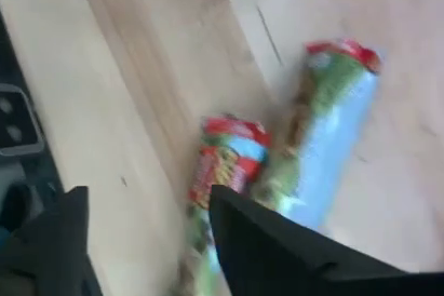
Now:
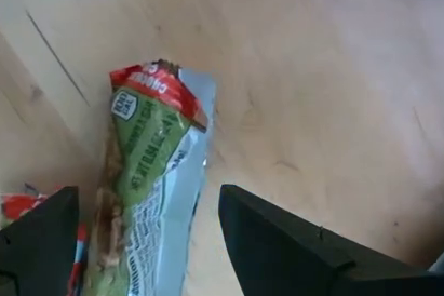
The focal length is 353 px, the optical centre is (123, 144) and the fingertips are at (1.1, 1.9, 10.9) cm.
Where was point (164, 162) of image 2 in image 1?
[346, 90]
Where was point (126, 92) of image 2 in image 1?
[322, 53]
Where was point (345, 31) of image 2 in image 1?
out of view
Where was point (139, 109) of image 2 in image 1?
[332, 60]
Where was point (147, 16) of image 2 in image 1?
[339, 14]
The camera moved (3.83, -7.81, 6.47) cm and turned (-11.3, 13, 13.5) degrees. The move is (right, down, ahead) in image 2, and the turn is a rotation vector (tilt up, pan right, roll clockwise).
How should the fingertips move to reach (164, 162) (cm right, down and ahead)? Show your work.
Match in image 1: (346, 90)
Lens distortion: small
Without the rotation = (346, 90) rotated by (11.3, -13, -13.5) degrees = (232, -15)
Disparity in y = -15 - 162 = -177 px
Pixels from centre = -15 - 144 = -159 px
Depth = (focal length * move down - pixels from centre * move ahead) / disparity = (353 * (-7.81) - (-159) * 6.47) / (-177) = (-2756.93 - (-1028.73)) / (-177) = -1728.2 / (-177) = 9.8 cm
Right of the camera = (x - centre x) * depth / focal length = (164 - 123) * 9.8 / 353 = 1.1 cm
Down from the camera = (y - centre y) * depth / focal length = (162 - 144) * 9.8 / 353 = 0.5 cm
From the fingertips = (right, down, depth) - fingertips = (1.1, 0.5, 9.8) - (1.1, 1.9, 10.9) = (0.0, -1.4, -1.1) cm
If I closed now, would that point be between the fingertips? maybe
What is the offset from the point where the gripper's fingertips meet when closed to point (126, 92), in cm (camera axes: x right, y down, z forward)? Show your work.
Match in image 1: (322, 53)
Lens distortion: small
Without the rotation = (322, 53) rotated by (11.3, -13, -13.5) degrees = (205, -49)
Disparity in y = -49 - 92 = -141 px
Pixels from centre = -49 - 144 = -193 px
Depth = (focal length * move down - pixels from centre * move ahead) / disparity = (353 * (-7.81) - (-193) * 6.47) / (-141) = (-2756.93 - (-1248.71)) / (-141) = -1508.22 / (-141) = 10.7 cm
Right of the camera = (x - centre x) * depth / focal length = (126 - 123) * 10.7 / 353 = 0.1 cm
Down from the camera = (y - centre y) * depth / focal length = (92 - 144) * 10.7 / 353 = -1.6 cm
From the fingertips = (right, down, depth) - fingertips = (0.1, -1.6, 10.7) - (1.1, 1.9, 10.9) = (-1.0, -3.5, -0.2) cm
If I closed now, would that point be between the fingertips? no
